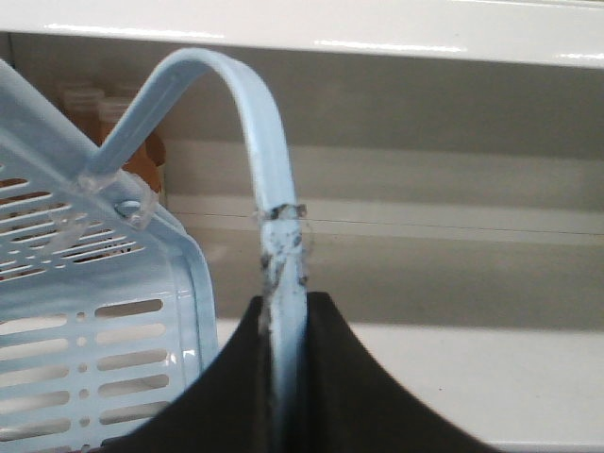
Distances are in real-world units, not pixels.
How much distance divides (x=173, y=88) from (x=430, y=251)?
0.56m

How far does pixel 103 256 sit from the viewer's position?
0.960 feet

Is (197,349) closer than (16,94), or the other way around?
(16,94)

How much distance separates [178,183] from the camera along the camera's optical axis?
62.5 cm

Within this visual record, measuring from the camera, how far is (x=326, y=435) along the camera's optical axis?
67 mm

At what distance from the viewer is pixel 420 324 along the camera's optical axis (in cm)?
48.4

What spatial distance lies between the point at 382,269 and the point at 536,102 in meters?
0.29

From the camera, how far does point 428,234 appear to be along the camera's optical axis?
0.67m

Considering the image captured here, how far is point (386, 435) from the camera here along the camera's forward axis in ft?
0.21

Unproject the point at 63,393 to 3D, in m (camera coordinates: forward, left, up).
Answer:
(0.306, 0.147, -0.122)

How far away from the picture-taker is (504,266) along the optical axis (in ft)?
1.99

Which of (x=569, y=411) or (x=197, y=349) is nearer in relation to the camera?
(x=197, y=349)

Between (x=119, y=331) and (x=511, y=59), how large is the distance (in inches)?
11.08

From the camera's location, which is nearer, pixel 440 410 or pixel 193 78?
pixel 193 78

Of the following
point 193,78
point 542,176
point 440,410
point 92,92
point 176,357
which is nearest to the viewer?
point 193,78

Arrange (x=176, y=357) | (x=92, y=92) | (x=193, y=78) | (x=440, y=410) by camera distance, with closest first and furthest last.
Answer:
(x=193, y=78), (x=176, y=357), (x=440, y=410), (x=92, y=92)

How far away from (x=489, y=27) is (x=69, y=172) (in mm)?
199

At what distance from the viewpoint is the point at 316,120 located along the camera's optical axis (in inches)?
23.62

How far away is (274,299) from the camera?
95mm

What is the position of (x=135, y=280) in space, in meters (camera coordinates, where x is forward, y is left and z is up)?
(0.317, 0.105, -0.051)

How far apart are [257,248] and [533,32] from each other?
0.44 metres

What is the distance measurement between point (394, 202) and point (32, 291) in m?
0.47

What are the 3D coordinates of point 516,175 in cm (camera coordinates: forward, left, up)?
(63.7, -30.7, 4.2)
